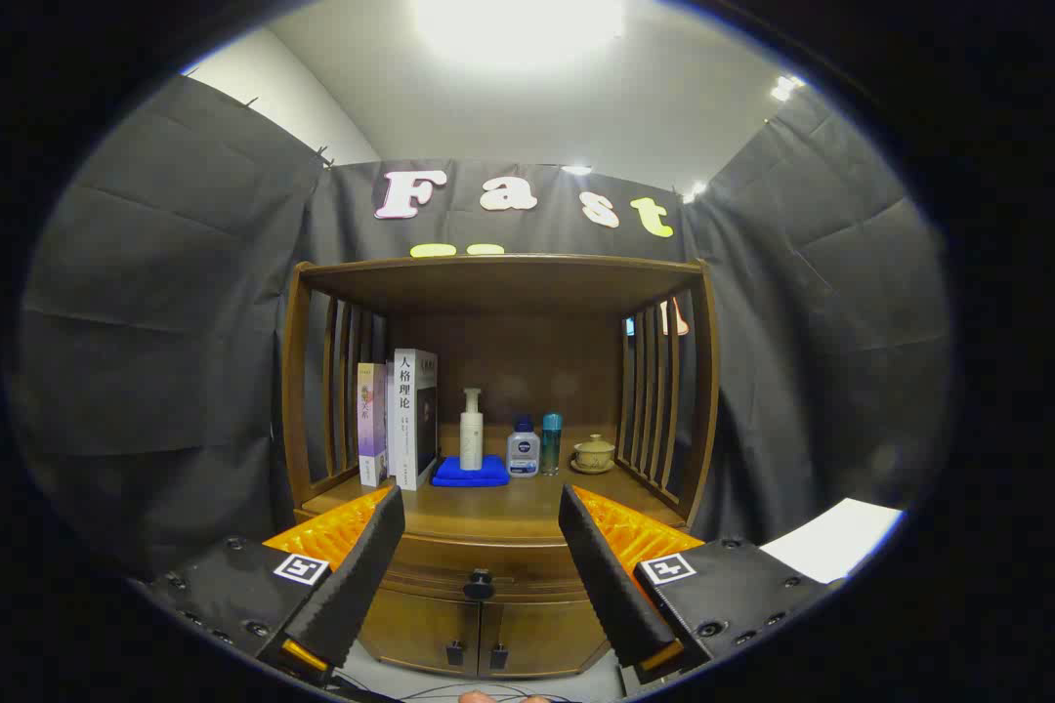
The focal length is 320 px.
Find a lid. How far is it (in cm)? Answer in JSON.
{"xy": [595, 445], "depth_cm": 57.8}
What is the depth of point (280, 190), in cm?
90.7
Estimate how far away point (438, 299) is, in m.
0.54
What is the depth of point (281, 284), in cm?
90.4
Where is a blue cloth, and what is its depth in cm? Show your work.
Location: (452, 476)
Opposite edges: (435, 472), (505, 470)
Size in the image = sqrt((505 - 435)^2 + (472 - 470)^2) = 70 px
Actual size: about 12.2 cm
Distance = focal length * actual size / size in the image = 320 * 12.2 / 70 = 55.8 cm
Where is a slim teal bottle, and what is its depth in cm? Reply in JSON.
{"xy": [552, 423], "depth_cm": 57.7}
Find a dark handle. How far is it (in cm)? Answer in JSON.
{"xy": [478, 589], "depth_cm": 29.8}
